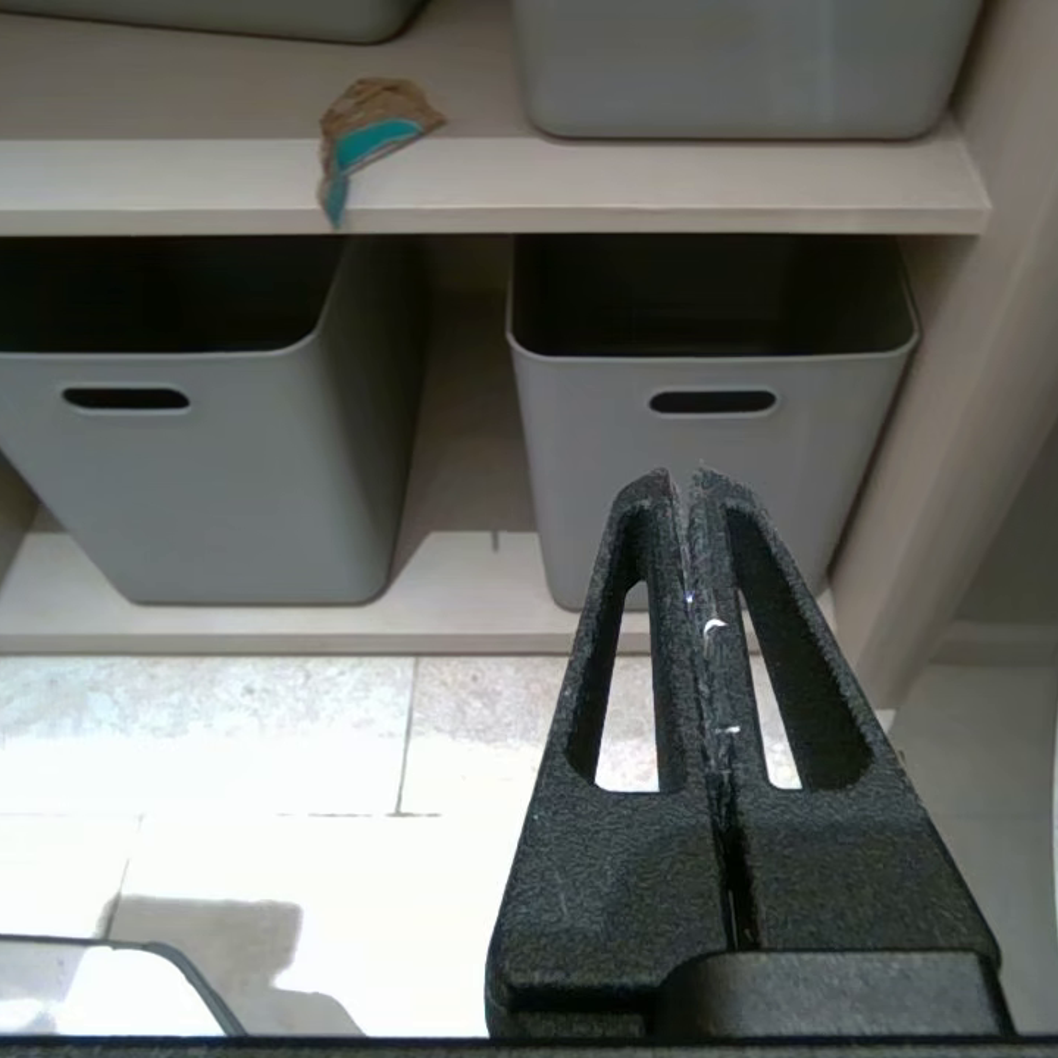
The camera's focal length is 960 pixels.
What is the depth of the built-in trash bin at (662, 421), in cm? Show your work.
Real span ~ 23.4 cm
Opposite edges: (523, 421), (882, 421)
Span in pixels = 882 - 523 = 359 px
Depth = focal length * real span / span in pixels = 960 * 23.4 / 359 = 62.6 cm
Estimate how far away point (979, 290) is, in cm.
50.9
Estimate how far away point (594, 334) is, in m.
0.865
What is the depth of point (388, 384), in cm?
81.0
